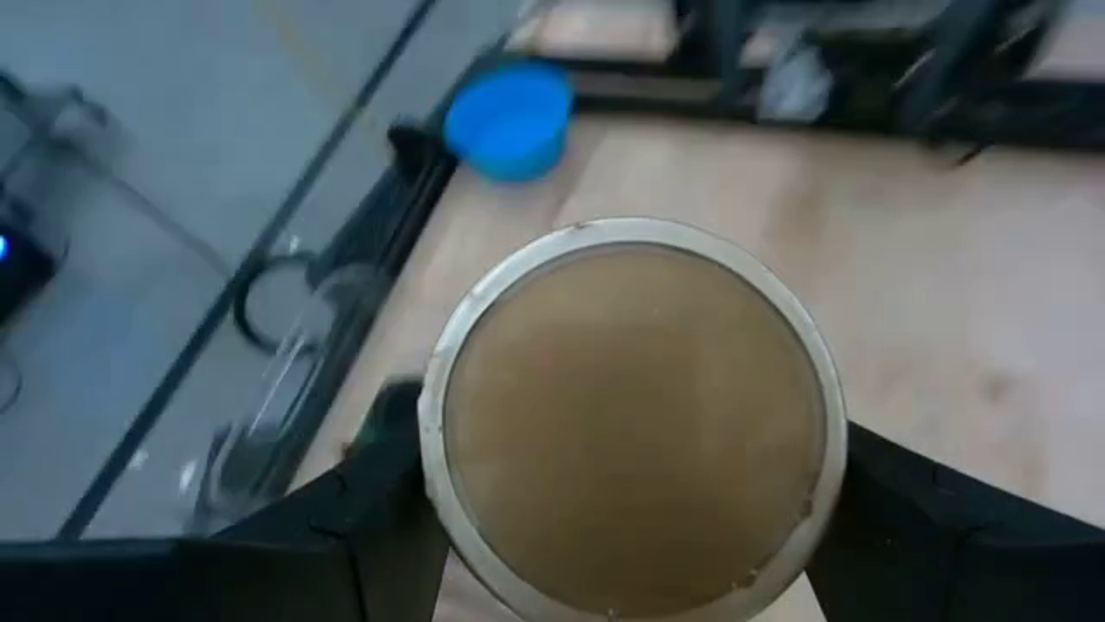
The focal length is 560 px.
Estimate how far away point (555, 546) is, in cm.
7.4
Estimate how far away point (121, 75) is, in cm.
248.0
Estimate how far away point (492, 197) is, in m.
0.538
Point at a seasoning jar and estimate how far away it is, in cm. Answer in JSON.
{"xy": [637, 415], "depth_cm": 7.9}
